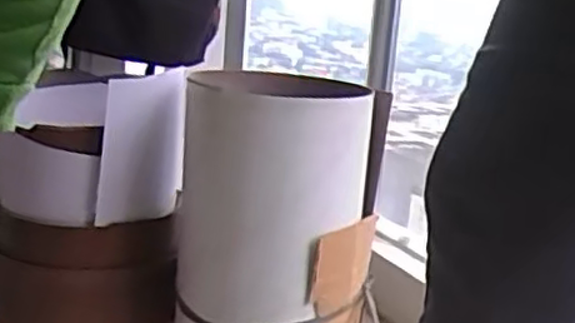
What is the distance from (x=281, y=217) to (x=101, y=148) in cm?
23.6

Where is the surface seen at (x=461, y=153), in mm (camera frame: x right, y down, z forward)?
(140, -6, 632)

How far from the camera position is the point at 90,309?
1.011 meters

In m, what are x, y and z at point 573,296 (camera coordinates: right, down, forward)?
(0.224, 0.105, 0.610)

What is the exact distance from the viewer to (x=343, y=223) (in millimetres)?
997

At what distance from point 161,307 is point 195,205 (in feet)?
0.593

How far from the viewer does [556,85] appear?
22.97 inches

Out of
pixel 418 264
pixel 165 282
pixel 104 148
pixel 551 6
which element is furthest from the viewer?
pixel 418 264

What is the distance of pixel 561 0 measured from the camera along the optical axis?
567 mm

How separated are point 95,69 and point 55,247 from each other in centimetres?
33.4

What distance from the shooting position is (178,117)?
1066mm

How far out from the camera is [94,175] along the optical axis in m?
1.006

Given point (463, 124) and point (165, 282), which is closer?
point (463, 124)

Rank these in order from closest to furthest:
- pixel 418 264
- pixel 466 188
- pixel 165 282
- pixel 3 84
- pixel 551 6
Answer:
1. pixel 3 84
2. pixel 551 6
3. pixel 466 188
4. pixel 165 282
5. pixel 418 264

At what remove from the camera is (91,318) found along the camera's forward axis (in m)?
1.011

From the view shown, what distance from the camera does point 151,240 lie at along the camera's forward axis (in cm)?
108.4

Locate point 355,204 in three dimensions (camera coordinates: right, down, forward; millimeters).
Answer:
(89, 57, 1029)

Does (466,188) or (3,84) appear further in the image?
(466,188)

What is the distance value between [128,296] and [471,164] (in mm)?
582

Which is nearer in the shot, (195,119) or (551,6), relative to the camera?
(551,6)

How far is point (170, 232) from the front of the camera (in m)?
1.103

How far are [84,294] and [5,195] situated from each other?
0.582 ft

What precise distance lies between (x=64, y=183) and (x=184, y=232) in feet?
0.547
